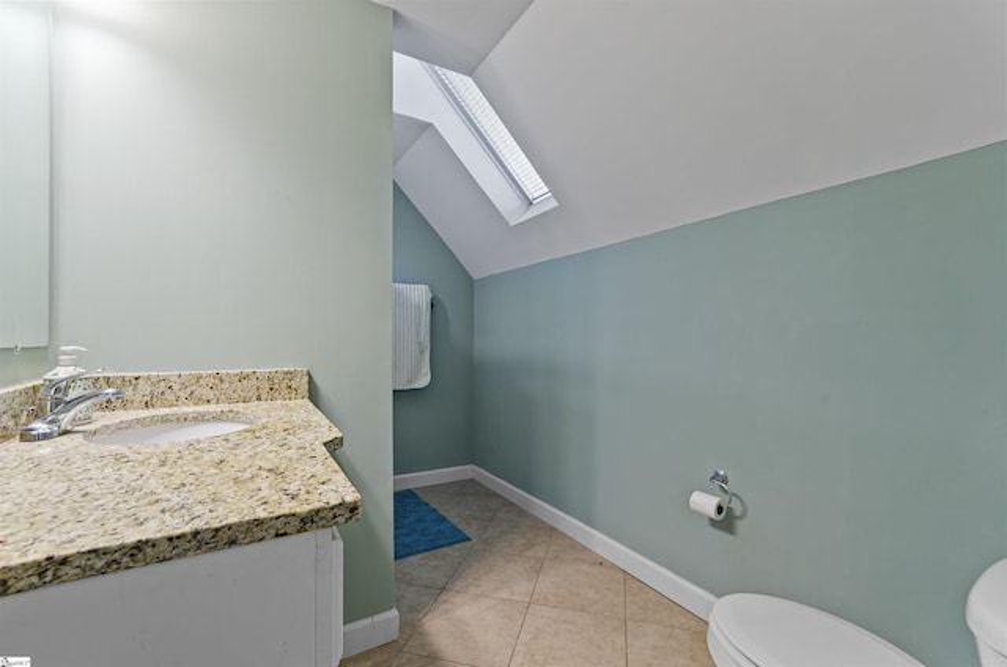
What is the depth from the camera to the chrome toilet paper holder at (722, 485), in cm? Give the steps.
Edge pixels: (714, 470), (734, 499)
Real size across the view ~ 13.3 cm
Size in pixels = sqrt((734 - 714)**2 + (499 - 470)**2) = 35 px
Focal length ~ 420 px
Depth = focal length * real size / size in pixels = 420 * 13.3 / 35 = 159.6 cm
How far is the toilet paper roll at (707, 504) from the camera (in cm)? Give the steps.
Edge pixels: (689, 496), (726, 514)
Real size across the view ~ 15.0 cm
Size in pixels = sqrt((726 - 689)**2 + (514 - 496)**2) = 41 px
Depth = focal length * real size / size in pixels = 420 * 15.0 / 41 = 153.7 cm
